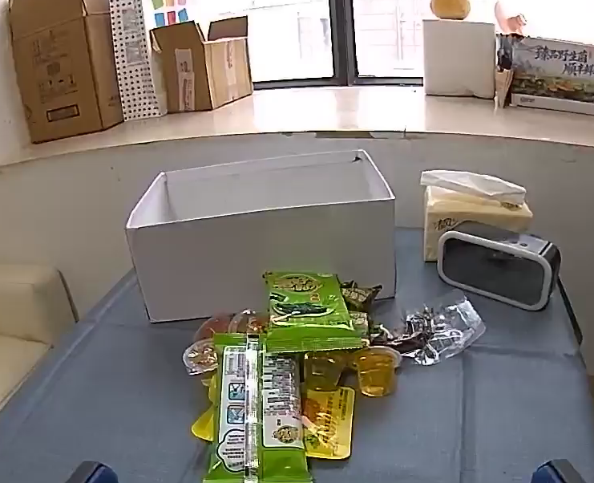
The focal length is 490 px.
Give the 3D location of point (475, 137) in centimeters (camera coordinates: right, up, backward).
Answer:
(27.2, 16.8, -71.9)

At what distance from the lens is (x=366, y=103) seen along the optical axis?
0.987m

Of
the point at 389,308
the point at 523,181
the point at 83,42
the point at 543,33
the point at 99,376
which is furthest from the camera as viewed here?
the point at 543,33

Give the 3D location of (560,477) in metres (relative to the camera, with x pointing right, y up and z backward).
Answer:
(0.059, -0.051, -0.090)

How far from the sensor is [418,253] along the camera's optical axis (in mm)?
644

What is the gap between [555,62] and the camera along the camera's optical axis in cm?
88.5

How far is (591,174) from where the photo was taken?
686mm

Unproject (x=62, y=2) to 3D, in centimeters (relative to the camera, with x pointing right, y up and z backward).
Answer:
(-52.6, 55.9, -93.5)

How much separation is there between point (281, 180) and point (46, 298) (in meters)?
0.645

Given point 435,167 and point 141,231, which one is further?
point 435,167

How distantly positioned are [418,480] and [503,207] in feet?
1.222

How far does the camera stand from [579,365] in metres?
0.415

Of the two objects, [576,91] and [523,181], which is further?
[576,91]

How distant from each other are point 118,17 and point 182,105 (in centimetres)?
27.4

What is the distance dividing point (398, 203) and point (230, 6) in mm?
853

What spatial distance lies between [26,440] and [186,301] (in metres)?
0.232

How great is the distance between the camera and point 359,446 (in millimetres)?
360

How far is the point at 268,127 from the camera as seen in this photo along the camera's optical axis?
2.769 feet

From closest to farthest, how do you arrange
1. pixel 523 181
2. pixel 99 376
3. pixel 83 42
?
pixel 99 376, pixel 523 181, pixel 83 42

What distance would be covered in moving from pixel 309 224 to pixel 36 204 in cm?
75.4

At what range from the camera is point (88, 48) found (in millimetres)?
979

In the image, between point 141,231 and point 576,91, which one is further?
point 576,91

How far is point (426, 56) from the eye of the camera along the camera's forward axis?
3.373ft
